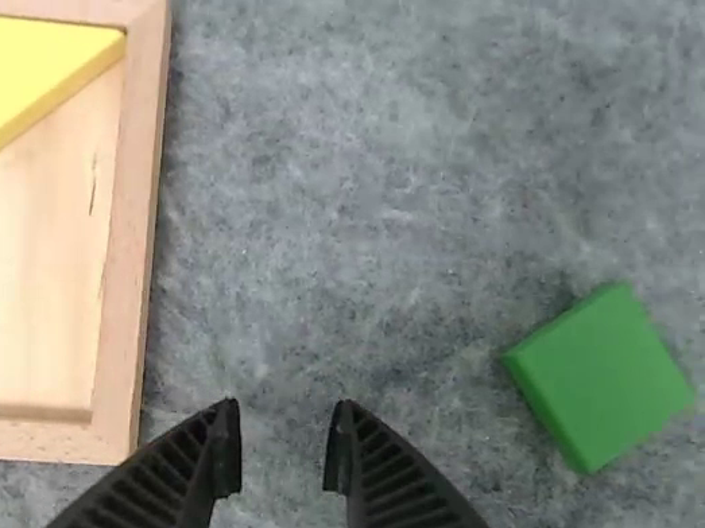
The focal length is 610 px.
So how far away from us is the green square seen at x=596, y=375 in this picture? around 6.2 in
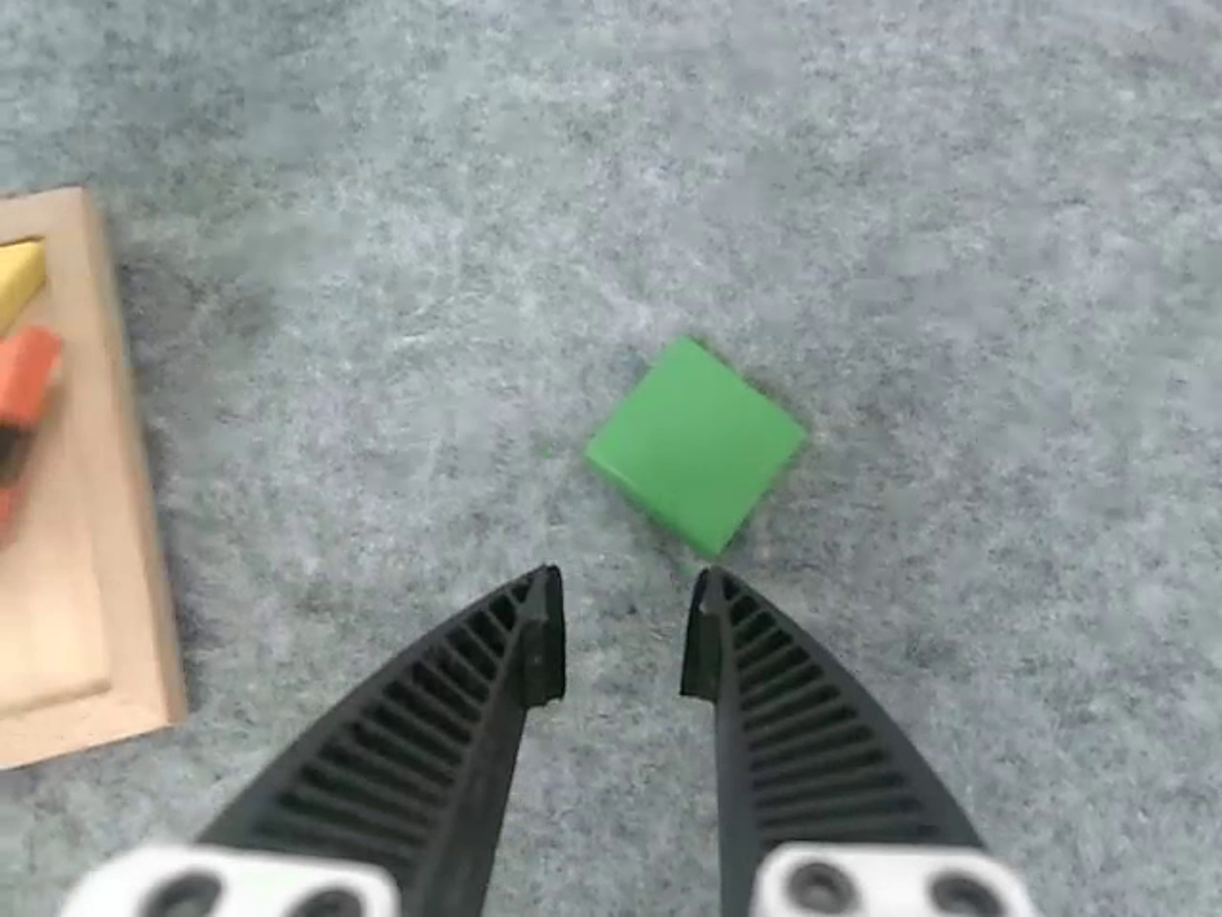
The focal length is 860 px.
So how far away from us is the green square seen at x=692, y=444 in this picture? around 7.4 in
